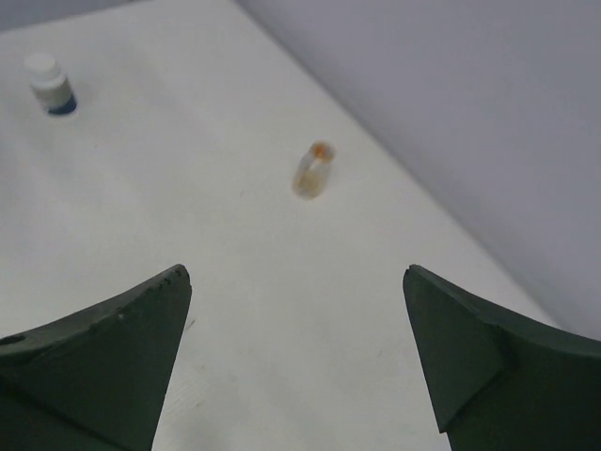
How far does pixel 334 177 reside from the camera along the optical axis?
650mm

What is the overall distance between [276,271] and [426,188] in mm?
343

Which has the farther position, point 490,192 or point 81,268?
point 490,192

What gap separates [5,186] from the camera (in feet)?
1.659

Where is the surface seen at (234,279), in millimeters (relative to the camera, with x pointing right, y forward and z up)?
(-93, 520, -76)

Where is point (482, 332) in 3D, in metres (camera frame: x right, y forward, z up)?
(0.043, 0.086, -0.026)

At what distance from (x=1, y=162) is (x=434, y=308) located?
63.2 centimetres

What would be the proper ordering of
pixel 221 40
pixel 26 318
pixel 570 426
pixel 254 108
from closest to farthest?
pixel 570 426 < pixel 26 318 < pixel 254 108 < pixel 221 40

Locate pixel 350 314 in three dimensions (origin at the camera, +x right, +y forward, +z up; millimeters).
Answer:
(73, 535, -130)

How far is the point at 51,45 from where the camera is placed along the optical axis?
25.31 inches

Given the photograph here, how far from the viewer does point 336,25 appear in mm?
692

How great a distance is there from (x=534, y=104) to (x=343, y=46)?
0.360 m

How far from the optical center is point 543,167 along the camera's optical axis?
53.8 centimetres

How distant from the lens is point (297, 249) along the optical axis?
565 millimetres

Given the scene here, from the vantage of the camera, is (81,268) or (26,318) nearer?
(26,318)

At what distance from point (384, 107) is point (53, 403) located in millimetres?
716

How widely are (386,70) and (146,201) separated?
47.0cm

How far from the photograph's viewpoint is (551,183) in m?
0.539

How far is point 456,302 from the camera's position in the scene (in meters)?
0.101

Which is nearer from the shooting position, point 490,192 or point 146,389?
point 146,389

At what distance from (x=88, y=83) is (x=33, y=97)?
0.281ft

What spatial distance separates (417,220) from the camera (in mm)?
648

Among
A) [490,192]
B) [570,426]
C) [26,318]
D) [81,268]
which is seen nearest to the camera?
[570,426]
